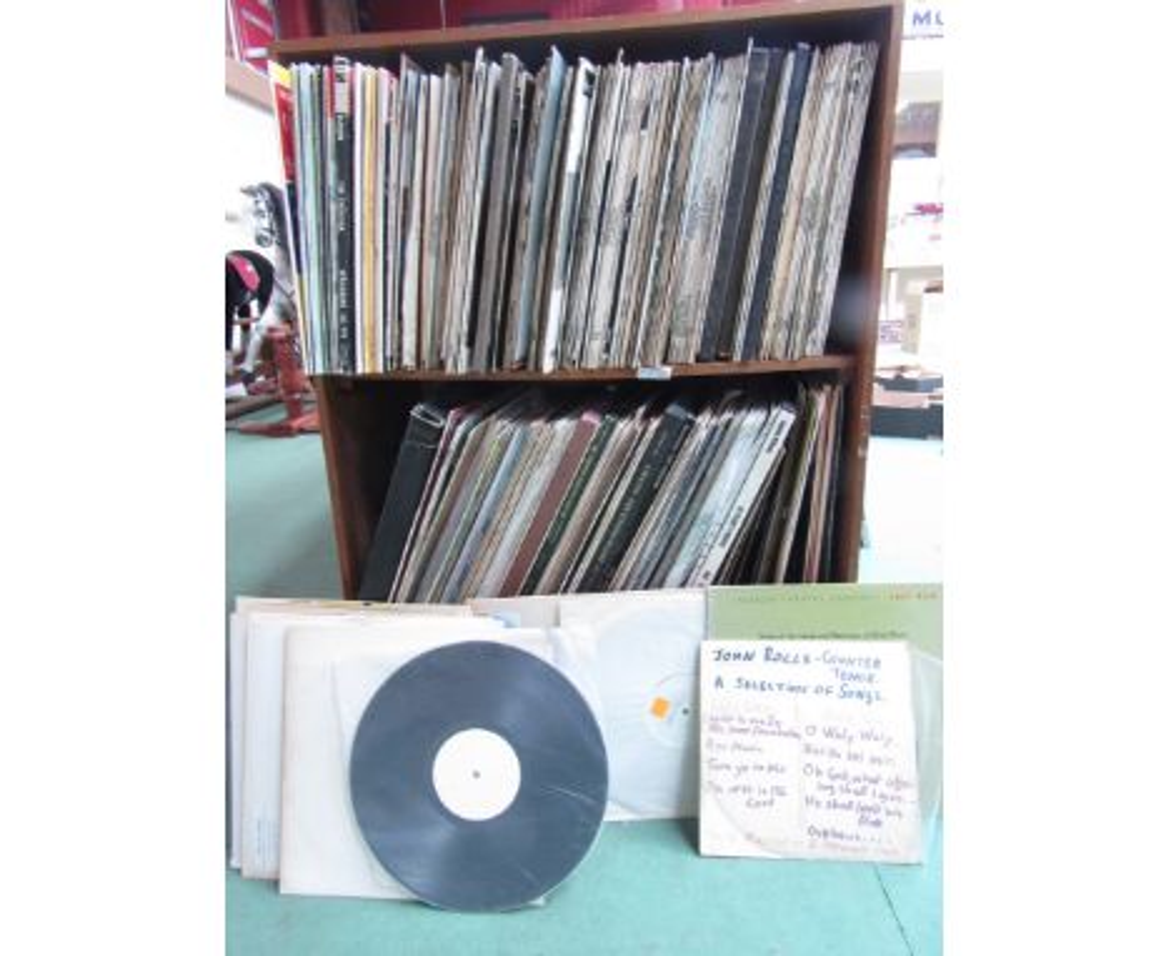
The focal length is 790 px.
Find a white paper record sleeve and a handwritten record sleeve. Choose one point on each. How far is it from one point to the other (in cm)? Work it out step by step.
White paper record sleeve: pixel (639, 691), depth ~ 100.3 cm
Handwritten record sleeve: pixel (809, 752), depth ~ 94.6 cm
Gap across the image ~ 20.6 cm
Depth gap = 100.3 - 94.6 = 5.7 cm
Straight-line distance = sqrt(gap across the image**2 + depth gap**2) = sqrt(20.6**2 + 5.7**2) = 21.4 cm
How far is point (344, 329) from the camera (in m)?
0.996
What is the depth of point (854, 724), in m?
0.946
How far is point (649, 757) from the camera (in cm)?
99.6
